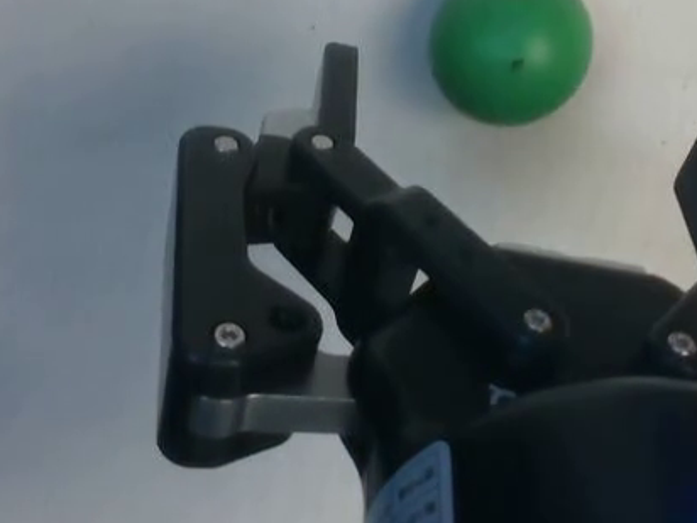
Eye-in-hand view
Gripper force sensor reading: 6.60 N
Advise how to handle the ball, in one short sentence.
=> Close the fingers gently around its middle so it doesn't roll away.
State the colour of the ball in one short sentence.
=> The ball is green.
please estimate depth for point <115, 117>
Measure in inches. Round it. Return JSON.
=> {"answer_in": 13}
Is point <9, 181> out past 20 inches from the camera? Return JSON.
=> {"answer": false}
How far away does the ball at <510, 41> sit from the point where this was shot? Measure in inches. Round it. Return JSON.
=> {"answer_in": 10}
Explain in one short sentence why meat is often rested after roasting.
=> Resting lets the juices settle so the meat stays moist when it is cut.
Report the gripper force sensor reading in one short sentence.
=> The gripper force sensor reads 6.60 N.
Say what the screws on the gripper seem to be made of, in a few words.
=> Shiny metal
